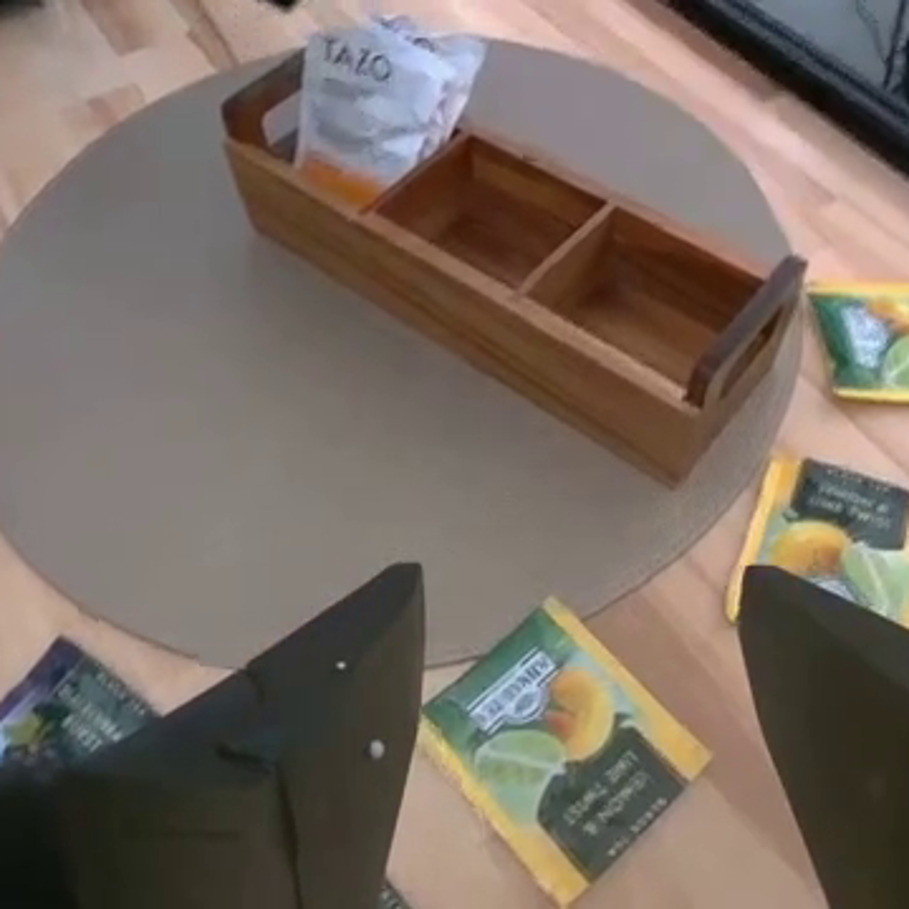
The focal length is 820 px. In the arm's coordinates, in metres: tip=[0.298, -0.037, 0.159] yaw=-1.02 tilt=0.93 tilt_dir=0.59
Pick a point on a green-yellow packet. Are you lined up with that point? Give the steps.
Green-yellow packet: pixel (564, 753)
Going straight down, the gripper lands at: (576, 819)
Offset right in the picture ≈ -0.004 m
Offset up in the picture ≈ 0.020 m
Picture right, in the arm's axes = (cos(yaw), sin(yaw)) = (cos(-1.02), sin(-1.02)) = (0.523, -0.852)
Picture up, in the arm's axes = (-sin(yaw), cos(yaw)) = (0.852, 0.523)
Move = offset right × picture right + offset up × picture up = -0.004 × (0.523, -0.852) + 0.020 × (0.852, 0.523) = (0.015, 0.014) m
New position = tip + move = (0.298, -0.037) + (0.015, 0.014) = (0.313, -0.023) m
Distance to move = √(0.015² + 0.014²) = 0.021 m
Lined up (within 0.02 m)? 0.021 ≥ 0.02, so no
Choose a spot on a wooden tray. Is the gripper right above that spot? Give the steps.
Wooden tray: pixel (592, 304)
Going straight down, the gripper lands at: (576, 819)
Offset right in the picture ≈ 0.013 m
Offset up in the picture ≈ 0.206 m
Picture right, in the arm's axes = (cos(yaw), sin(yaw)) = (cos(-1.02), sin(-1.02)) = (0.523, -0.852)
Picture up, in the arm's axes = (-sin(yaw), cos(yaw)) = (0.852, 0.523)
Move = offset right × picture right + offset up × picture up = 0.013 × (0.523, -0.852) + 0.206 × (0.852, 0.523) = (0.182, 0.097) m
New position = tip + move = (0.298, -0.037) + (0.182, 0.097) = (0.480, 0.060) m
Distance to move = √(0.182² + 0.097²) = 0.206 m
Lined up (within 0.02 m)? 0.206 ≥ 0.02, so no
